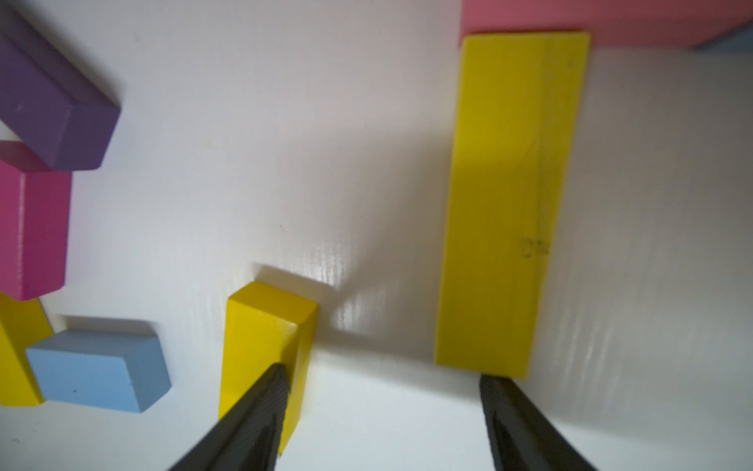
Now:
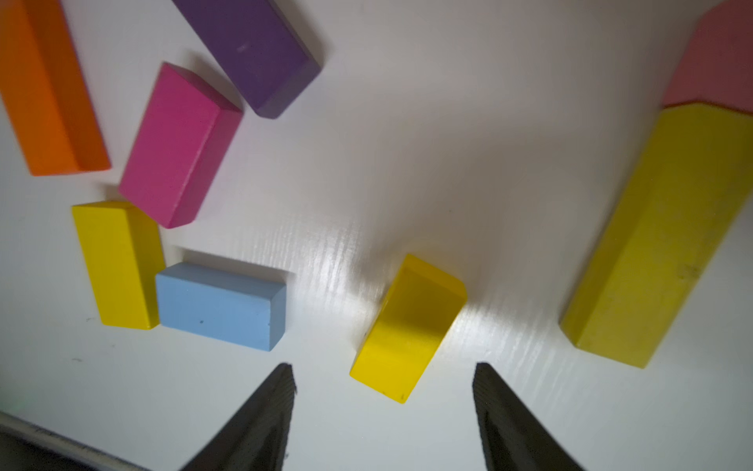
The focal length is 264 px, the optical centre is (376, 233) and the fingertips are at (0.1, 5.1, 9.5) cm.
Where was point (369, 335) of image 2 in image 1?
[222, 379]
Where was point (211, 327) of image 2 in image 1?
[86, 395]
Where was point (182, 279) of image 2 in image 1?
[49, 350]
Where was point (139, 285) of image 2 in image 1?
[17, 363]
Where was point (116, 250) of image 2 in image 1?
out of view
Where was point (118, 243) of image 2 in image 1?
out of view
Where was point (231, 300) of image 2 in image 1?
[92, 364]
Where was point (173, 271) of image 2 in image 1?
[44, 343]
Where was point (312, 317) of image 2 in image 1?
[190, 365]
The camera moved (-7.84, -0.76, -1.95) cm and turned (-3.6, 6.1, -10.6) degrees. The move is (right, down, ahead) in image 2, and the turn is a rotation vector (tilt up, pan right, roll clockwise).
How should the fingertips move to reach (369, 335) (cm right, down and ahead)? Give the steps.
Same point in image 1: (222, 379)
Lens distortion: small
Without the rotation = (222, 379) rotated by (3.6, -6.1, 10.6) degrees = (163, 334)
Parallax in x = 163 − 369 = -206 px
Pixels from centre = 163 − 376 = -213 px
Depth = (focal length × move right − pixels from centre × move ahead) ÷ parallax = (264 × (-7.84) − (-213) × (-1.95)) ÷ (-206) = (-2069.76 − 415.35) ÷ (-206) = -2485.11 ÷ (-206) = 12.1 cm
Right of the camera ≈ -0.3 cm
Down from the camera ≈ 4.3 cm
Offset = (right, down, depth) − fingertips = (-0.3, 4.3, 12.1) − (0.1, 5.1, 9.5) = (-0.4, -0.8, 2.6) cm
Between the fingers? no
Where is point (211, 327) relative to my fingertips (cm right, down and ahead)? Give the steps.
Same point in image 1: (86, 395)
Lens distortion: small
Without the rotation = (86, 395) rotated by (3.6, -6.1, 10.6) degrees = (-1, 330)
Parallax in x = -1 − 211 = -212 px
Pixels from centre = -1 − 376 = -377 px
Depth = (focal length × move right − pixels from centre × move ahead) ÷ parallax = (264 × (-7.84) − (-377) × (-1.95)) ÷ (-212) = (-2069.76 − 735.15) ÷ (-212) = -2804.91 ÷ (-212) = 13.2 cm
Right of the camera ≈ -8.3 cm
Down from the camera ≈ 4.4 cm
Offset = (right, down, depth) − fingertips = (-8.3, 4.4, 13.2) − (0.1, 5.1, 9.5) = (-8.4, -0.7, 3.7) cm
Between the fingers? no
